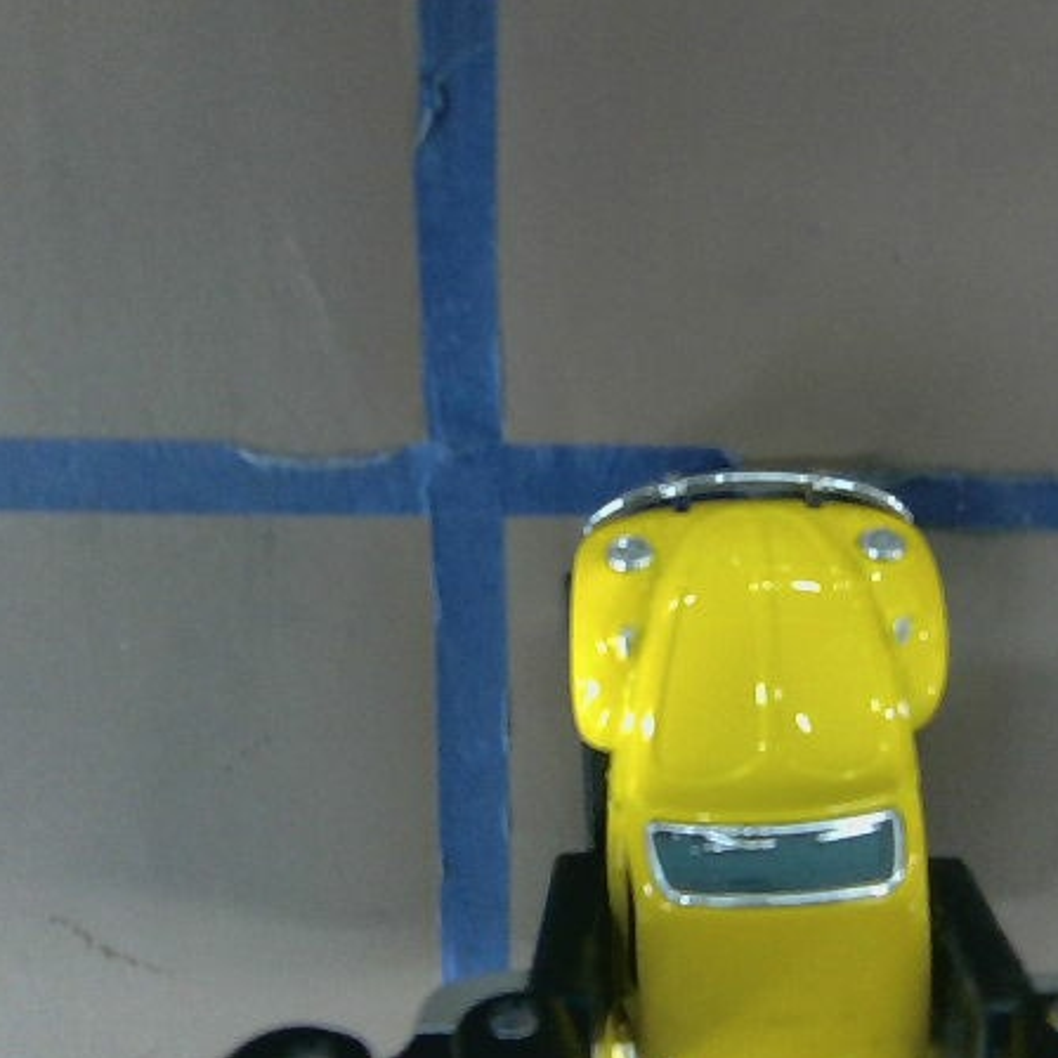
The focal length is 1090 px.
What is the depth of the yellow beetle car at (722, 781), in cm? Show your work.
Real size ≈ 3.7 cm
Opposite edges: (605, 781), (917, 781)
Apparent size = 917 - 605 = 312 px
Depth = focal length × real size / apparent size = 1090 × 3.7 / 312 = 12.9 cm
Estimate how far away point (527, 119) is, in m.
0.142
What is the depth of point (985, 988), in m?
0.116
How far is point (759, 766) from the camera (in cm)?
12.7
